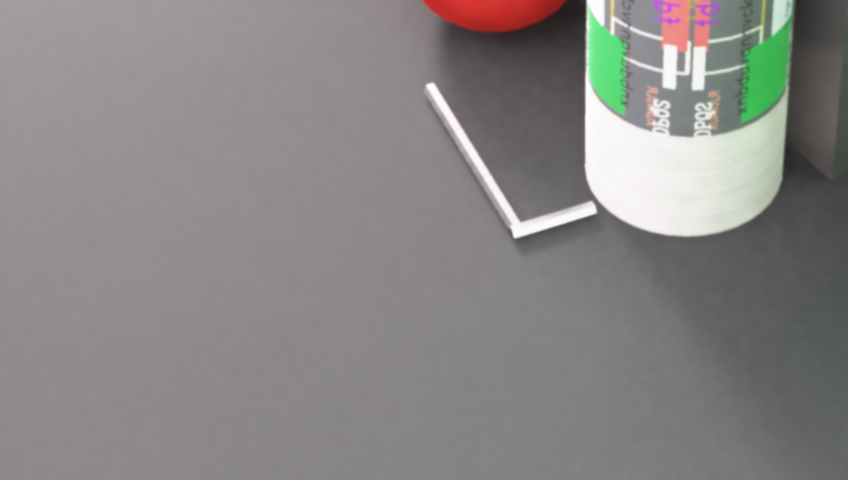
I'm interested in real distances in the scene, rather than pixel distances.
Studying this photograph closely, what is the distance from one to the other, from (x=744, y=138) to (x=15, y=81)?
0.24m

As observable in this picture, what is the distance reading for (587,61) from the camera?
0.89 meters

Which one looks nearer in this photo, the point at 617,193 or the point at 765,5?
the point at 765,5

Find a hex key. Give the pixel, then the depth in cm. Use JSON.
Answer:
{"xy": [492, 186], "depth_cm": 91.8}

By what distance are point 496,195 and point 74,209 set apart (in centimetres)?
12.8

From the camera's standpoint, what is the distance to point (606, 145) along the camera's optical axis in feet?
2.94

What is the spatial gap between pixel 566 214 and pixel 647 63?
0.07 metres

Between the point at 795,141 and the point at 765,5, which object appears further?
the point at 795,141

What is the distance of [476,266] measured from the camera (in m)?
0.90

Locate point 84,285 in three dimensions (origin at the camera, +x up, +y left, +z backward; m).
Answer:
(-0.013, 0.101, -0.898)

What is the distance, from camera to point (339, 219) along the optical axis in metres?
0.92

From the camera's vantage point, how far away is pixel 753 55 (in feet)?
2.83

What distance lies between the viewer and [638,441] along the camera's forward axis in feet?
2.78

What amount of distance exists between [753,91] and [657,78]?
0.03 m

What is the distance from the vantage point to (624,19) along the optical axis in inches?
33.72

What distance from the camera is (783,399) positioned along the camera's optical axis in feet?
2.81

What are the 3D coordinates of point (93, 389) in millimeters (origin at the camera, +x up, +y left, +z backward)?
(-43, 95, -868)
